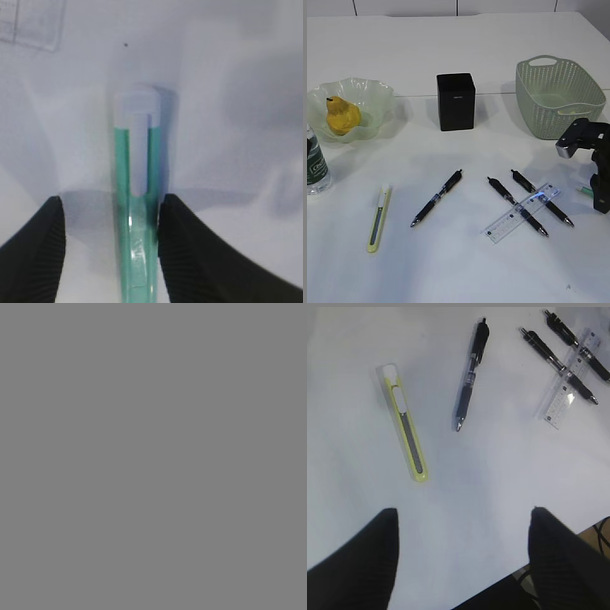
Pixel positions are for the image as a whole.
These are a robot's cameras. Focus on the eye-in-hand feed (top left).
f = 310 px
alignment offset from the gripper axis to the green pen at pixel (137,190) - Right 1.0cm; up 1.2cm.
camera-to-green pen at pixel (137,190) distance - 11.0cm.
